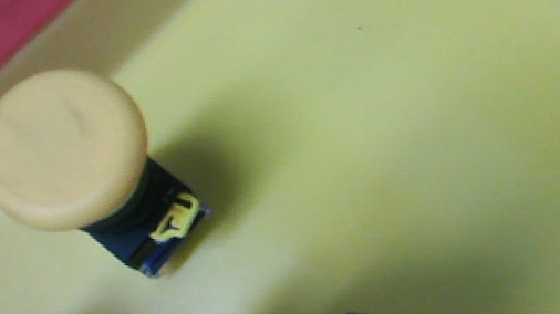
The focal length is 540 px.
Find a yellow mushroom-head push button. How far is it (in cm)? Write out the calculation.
Pixel: (64, 164)
Endpoints: (42, 228), (138, 112)
Apparent span = sqrt((138 - 42)^2 + (228 - 112)^2) = 151 px
Actual span ≈ 3.3 cm
Depth = focal length * actual span / apparent span = 540 * 3.3 / 151 = 11.8 cm
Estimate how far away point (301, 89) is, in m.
0.20
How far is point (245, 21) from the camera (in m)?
0.21
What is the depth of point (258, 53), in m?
0.21
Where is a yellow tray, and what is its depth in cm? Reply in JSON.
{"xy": [391, 128], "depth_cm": 19.3}
